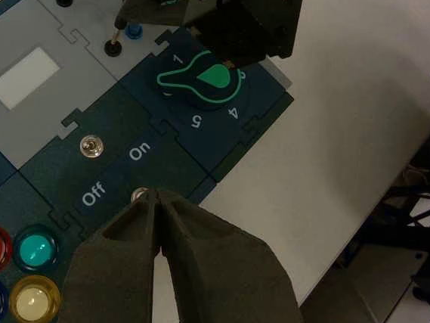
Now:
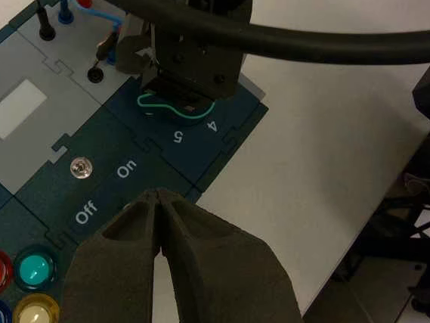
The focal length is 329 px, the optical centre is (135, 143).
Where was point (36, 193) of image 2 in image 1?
[42, 169]
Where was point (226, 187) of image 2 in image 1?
[242, 178]
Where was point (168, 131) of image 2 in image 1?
[187, 115]
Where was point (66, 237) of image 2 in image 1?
[70, 219]
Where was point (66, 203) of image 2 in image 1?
[73, 182]
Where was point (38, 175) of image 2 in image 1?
[45, 151]
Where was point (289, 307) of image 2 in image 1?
on the gripper
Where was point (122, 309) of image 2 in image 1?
on the gripper
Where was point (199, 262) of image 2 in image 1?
on the gripper
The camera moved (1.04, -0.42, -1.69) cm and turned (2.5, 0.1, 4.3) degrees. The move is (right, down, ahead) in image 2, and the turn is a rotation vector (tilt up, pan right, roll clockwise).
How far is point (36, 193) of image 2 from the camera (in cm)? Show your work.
Match in image 1: (42, 169)
Lens distortion: small
With the camera's turn undone = (42, 169) rotated by (-2.5, -0.1, -4.3) degrees = (44, 190)
Disparity in x = 44 - 36 = 8 px, too small to triangulate
Depth ~ 25.0 cm
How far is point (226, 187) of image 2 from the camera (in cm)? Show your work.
Match in image 1: (242, 178)
Lens distortion: small
With the camera's turn undone = (242, 178) rotated by (-2.5, -0.1, -4.3) degrees = (245, 184)
Disparity in x = 245 - 226 = 19 px
Pixels from centre = 245 - 135 = 110 px
Depth = (focal length * move right - pixels from centre * move ahead) / disparity = (329 * 1.04 - 110 * (-1.69)) / 19 = (342.16 - (-185.9)) / 19 = 528.06 / 19 = 27.8 cm
